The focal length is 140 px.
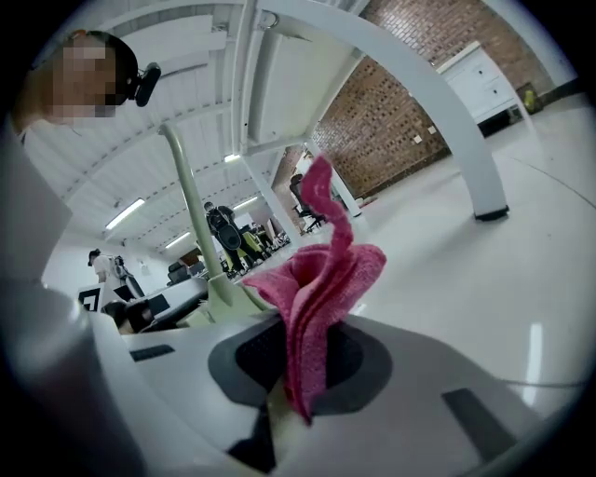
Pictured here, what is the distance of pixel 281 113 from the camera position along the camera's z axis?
1.790 feet

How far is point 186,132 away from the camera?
183.5 centimetres

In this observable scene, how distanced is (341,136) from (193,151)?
3.129m

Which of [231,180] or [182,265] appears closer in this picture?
[182,265]

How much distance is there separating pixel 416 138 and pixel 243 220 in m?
6.341

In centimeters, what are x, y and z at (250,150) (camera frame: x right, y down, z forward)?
(-30.1, -51.7, 72.8)

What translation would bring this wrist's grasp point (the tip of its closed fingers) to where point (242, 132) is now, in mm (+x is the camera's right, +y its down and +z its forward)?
(-282, -565, 454)

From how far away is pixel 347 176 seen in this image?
2.638m

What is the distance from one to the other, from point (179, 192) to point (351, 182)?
445.7cm

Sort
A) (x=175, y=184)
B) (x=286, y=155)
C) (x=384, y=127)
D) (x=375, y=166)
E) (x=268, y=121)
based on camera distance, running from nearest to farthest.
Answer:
(x=268, y=121) < (x=384, y=127) < (x=375, y=166) < (x=175, y=184) < (x=286, y=155)

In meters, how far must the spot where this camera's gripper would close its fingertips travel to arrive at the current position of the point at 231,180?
5.237

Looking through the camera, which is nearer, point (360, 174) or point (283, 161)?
point (360, 174)

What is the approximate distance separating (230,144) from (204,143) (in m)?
0.690

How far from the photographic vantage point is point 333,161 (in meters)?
2.711

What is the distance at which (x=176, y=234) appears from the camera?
15.780 ft

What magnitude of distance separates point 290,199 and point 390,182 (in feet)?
11.830

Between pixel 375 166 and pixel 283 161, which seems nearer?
pixel 375 166

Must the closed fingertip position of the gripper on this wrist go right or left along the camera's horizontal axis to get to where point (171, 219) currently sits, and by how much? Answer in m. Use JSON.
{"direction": "left", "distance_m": 4.492}

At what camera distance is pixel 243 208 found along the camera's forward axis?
19.205 ft

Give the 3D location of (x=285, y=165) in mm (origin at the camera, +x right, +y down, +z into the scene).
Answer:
(-518, -2297, 4153)

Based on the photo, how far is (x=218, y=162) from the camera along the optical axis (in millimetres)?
3190

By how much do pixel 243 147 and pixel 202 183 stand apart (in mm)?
4016

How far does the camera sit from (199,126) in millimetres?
1906

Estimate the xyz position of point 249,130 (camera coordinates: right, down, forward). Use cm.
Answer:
(-26.6, -54.0, 58.4)

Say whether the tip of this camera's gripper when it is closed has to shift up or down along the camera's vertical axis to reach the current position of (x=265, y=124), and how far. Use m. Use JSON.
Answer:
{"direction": "up", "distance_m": 0.570}

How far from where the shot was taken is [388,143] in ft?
5.560

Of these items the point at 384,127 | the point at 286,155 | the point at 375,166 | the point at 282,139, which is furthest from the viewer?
the point at 286,155
